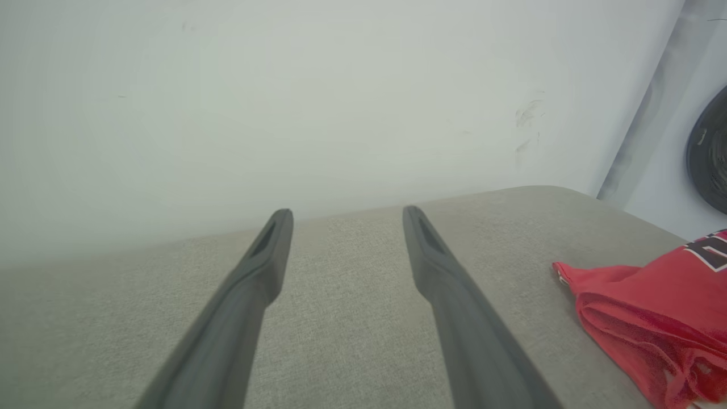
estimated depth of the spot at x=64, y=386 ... 18.6 cm
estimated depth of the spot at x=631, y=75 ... 78.8 cm
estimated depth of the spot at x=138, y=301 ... 26.2 cm
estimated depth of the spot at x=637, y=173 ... 89.6 cm
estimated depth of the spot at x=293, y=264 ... 31.7 cm
